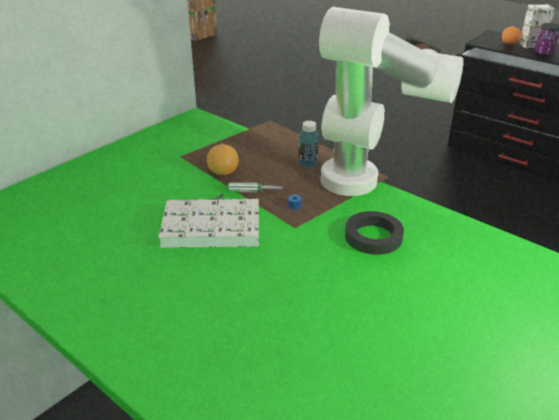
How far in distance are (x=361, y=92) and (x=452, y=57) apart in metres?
0.227

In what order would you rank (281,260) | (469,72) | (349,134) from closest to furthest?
(281,260)
(349,134)
(469,72)

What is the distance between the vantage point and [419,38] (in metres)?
1.405

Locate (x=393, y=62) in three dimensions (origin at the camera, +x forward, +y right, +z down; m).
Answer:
(1.168, 0.221, -0.286)

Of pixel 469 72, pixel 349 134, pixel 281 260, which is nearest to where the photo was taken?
pixel 281 260

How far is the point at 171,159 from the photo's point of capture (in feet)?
4.710

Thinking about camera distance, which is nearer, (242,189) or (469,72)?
(242,189)

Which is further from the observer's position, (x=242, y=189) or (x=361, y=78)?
(x=242, y=189)

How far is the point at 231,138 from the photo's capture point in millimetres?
1524

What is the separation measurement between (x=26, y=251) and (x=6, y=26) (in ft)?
1.511

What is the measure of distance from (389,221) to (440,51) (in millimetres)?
475

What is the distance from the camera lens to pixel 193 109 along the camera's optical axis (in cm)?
167.2

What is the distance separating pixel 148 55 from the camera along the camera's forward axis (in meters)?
1.506

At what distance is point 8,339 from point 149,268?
0.637 m

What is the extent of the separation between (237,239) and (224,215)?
0.241ft

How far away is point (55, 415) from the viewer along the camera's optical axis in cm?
167.2

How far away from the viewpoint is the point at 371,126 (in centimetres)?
120.6

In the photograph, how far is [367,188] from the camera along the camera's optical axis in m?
1.294

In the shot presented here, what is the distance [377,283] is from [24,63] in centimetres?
86.5

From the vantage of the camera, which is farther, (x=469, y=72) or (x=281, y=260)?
(x=469, y=72)

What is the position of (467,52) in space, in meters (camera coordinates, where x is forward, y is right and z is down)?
(2.713, 0.849, -0.711)

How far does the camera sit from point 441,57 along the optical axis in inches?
49.13

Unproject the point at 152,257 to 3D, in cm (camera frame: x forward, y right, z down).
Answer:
(112.0, -23.9, 9.0)
